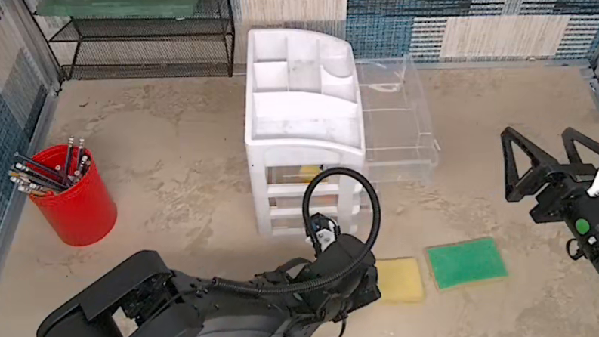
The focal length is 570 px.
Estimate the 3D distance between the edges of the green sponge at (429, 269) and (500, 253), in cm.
12.4
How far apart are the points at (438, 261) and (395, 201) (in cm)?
13.5
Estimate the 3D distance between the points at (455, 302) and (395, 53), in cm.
56.2
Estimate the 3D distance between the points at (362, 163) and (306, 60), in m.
0.222
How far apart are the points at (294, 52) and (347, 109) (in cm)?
14.3
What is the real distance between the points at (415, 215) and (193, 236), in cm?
38.9
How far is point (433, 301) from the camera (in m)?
0.911
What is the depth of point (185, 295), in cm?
50.9
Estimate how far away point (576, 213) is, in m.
0.574
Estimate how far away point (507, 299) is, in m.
0.906
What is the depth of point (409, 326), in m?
0.882
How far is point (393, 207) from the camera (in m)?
1.015
